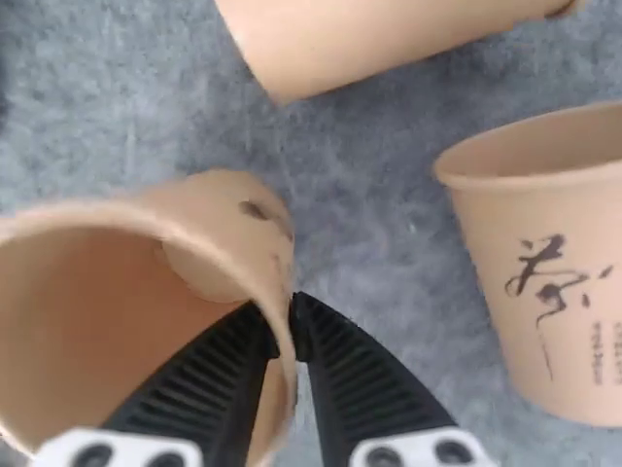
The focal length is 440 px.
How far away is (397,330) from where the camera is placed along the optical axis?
0.592 feet

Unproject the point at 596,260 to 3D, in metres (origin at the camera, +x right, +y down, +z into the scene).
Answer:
(0.068, 0.006, 0.109)

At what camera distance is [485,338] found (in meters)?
0.181

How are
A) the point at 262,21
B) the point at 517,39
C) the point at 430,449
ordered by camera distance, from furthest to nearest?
the point at 517,39
the point at 262,21
the point at 430,449

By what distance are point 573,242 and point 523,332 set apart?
3.8cm

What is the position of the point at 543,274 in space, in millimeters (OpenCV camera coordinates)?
(59, 11, 117)

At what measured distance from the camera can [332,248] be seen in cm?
17.4

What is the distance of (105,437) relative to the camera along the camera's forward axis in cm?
7.4

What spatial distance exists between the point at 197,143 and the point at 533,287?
0.411 feet

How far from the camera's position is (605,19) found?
0.521ft

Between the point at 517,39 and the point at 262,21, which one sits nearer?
the point at 262,21

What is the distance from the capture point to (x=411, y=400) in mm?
89

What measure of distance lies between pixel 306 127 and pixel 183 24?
5.8 centimetres

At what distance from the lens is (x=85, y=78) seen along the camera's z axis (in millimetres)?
164

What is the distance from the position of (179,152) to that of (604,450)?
221mm

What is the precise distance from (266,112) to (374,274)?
7.6 centimetres

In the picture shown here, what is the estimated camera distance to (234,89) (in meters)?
0.164

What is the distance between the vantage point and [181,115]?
0.543ft

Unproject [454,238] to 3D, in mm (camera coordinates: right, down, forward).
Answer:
(52, 2, 172)

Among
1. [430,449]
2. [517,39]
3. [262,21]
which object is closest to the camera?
[430,449]

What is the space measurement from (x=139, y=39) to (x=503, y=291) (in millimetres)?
153

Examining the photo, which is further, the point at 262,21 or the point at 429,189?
the point at 429,189

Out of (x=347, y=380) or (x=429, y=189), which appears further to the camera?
(x=429, y=189)
